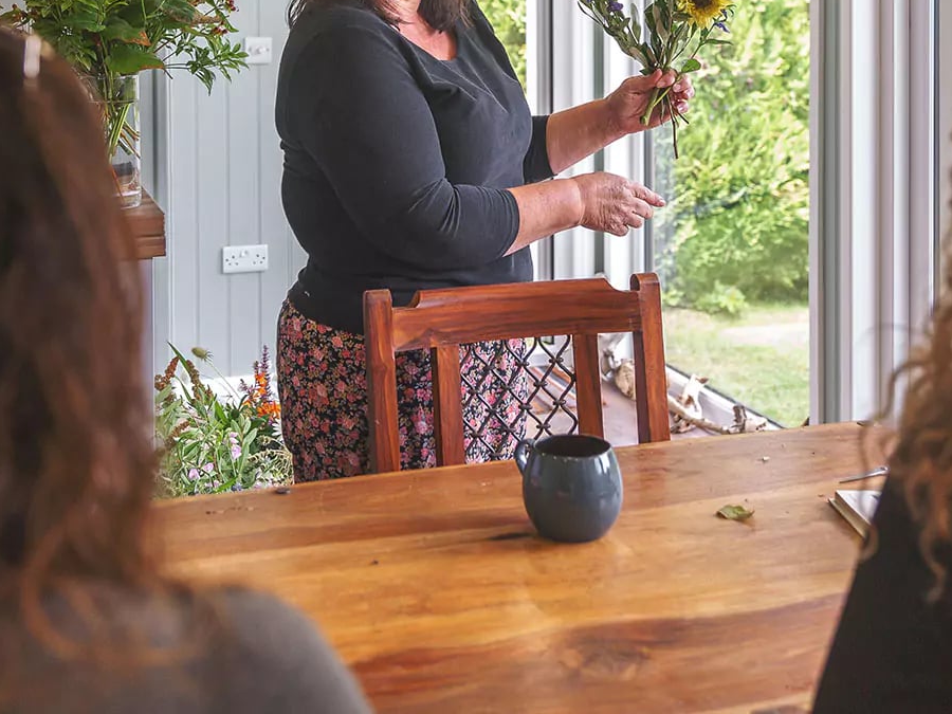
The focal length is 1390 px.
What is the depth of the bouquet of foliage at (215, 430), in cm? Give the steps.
Edges: (199, 347), (199, 495)
Physical size ~ 30.9 cm
Size in the image = 495 - 347 = 148 px
Distance from the camera = focal length * physical size / size in the image = 1390 * 30.9 / 148 = 290.2 cm
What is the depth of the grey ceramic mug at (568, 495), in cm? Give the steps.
Edges: (570, 433), (570, 543)
Physical size ~ 10.9 cm
Size in the image = 543 - 433 = 110 px
Distance from the camera = focal length * physical size / size in the image = 1390 * 10.9 / 110 = 137.7 cm
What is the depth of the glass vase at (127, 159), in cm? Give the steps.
Edges: (91, 78), (130, 209)
Physical size ~ 24.7 cm
Size in the image = sqrt((130 - 91)**2 + (209 - 78)**2) = 137 px
Distance from the camera = focal length * physical size / size in the image = 1390 * 24.7 / 137 = 250.6 cm
